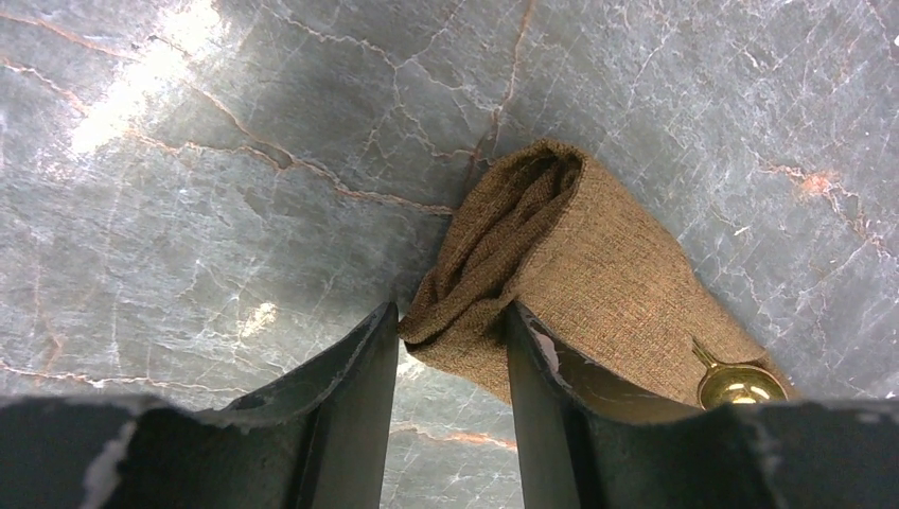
Operator: How far apart are the jaw tips and the brown napkin located at (553, 244)? Measure in centimetres.
Robot: 4.1cm
